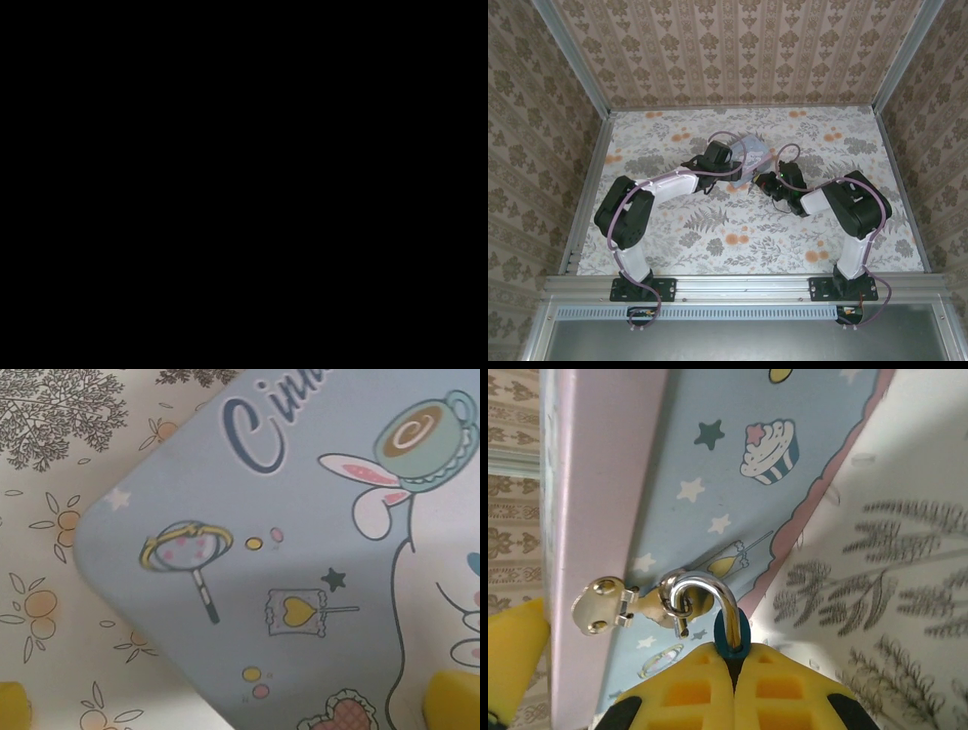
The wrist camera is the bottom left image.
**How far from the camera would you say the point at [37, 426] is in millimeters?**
179 mm

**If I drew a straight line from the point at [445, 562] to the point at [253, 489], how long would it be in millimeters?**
52 mm

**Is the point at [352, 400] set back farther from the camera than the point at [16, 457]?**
no

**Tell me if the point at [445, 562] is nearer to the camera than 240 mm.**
yes

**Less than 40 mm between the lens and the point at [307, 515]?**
no

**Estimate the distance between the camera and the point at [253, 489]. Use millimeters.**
102 mm

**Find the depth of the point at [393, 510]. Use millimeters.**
106 mm

